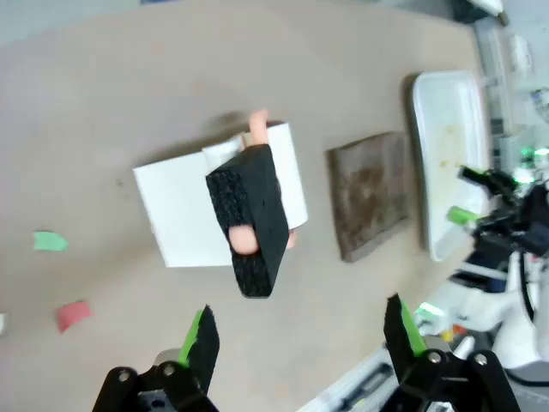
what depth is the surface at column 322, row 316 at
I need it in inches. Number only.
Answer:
17.1
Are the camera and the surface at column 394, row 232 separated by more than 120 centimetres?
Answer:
No.
